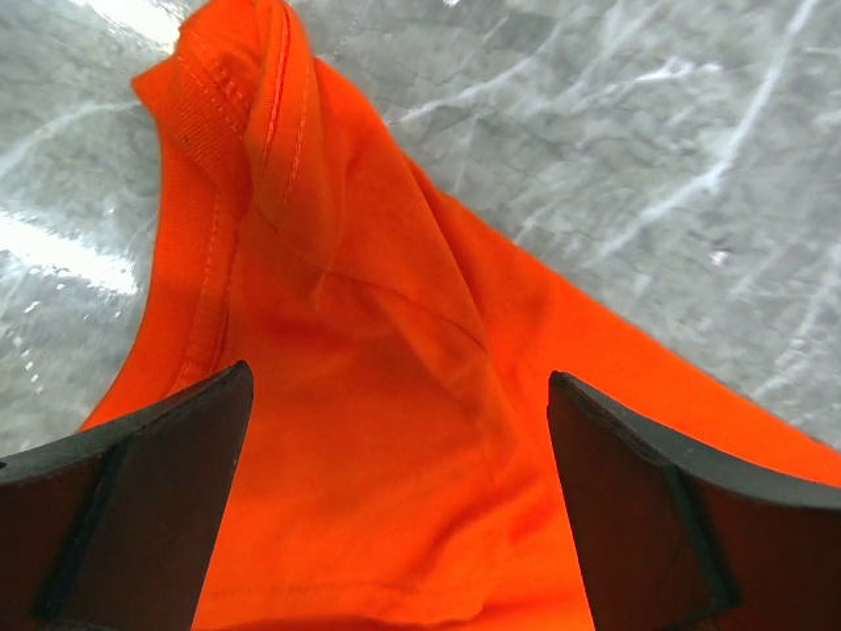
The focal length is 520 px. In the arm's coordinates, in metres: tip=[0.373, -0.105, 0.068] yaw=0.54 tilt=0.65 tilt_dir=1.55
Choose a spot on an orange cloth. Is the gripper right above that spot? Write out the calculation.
Orange cloth: at (368, 355)
Spot straight below the gripper: (355, 325)
Error right in the image ~ 0.006 m
Error up in the image ~ -0.014 m
Image right, in the arm's axes = (cos(yaw), sin(yaw)) = (cos(0.54), sin(0.54)) = (0.858, 0.514)
Image up, in the arm's axes = (-sin(yaw), cos(yaw)) = (-0.514, 0.858)
Move = error right * image right + error up * image up = 0.006 * (0.858, 0.514) + (-0.014) * (-0.514, 0.858) = (0.012, -0.009) m
Goal = tip + move = (0.373, -0.105) + (0.012, -0.009) = (0.385, -0.114) m
Length of the move = sqrt(0.012**2 + (-0.009)**2) = 0.015 m
Lined up (within 0.02 m)? 0.015 < 0.02, so yes
